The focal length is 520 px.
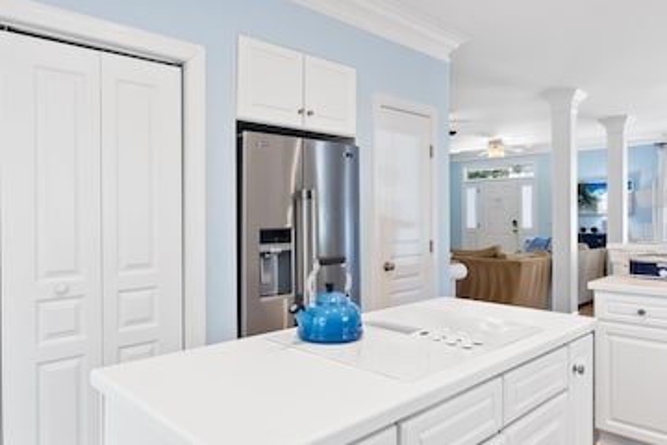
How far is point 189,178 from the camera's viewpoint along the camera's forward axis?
2233 mm

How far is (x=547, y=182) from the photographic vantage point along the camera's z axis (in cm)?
924

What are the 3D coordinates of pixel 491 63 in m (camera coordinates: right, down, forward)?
(1.24, -1.23, 4.23)

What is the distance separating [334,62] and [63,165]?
4.99 ft

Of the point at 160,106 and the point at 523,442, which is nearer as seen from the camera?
the point at 523,442

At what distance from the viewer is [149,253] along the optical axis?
214 centimetres

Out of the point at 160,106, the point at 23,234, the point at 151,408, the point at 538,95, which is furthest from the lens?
the point at 538,95

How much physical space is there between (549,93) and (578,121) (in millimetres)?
1942

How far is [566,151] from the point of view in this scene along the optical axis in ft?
16.3

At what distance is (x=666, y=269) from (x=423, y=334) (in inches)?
77.0

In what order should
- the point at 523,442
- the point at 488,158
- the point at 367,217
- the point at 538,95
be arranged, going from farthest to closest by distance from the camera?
1. the point at 488,158
2. the point at 538,95
3. the point at 367,217
4. the point at 523,442

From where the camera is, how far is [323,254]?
2682 millimetres

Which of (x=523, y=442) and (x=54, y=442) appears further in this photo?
(x=54, y=442)

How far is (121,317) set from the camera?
2055 millimetres

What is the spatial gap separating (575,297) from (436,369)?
4.10 meters

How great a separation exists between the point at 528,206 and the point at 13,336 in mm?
8921

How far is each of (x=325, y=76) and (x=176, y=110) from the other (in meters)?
0.89

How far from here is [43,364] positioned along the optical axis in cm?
187

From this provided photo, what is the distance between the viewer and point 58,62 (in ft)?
6.39

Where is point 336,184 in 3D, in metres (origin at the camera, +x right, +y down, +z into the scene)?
(0.01, -0.19, 2.78)

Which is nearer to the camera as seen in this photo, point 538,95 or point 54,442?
point 54,442

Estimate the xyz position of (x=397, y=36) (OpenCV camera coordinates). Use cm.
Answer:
(38, -111, 326)

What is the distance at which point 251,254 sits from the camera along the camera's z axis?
2.42 m
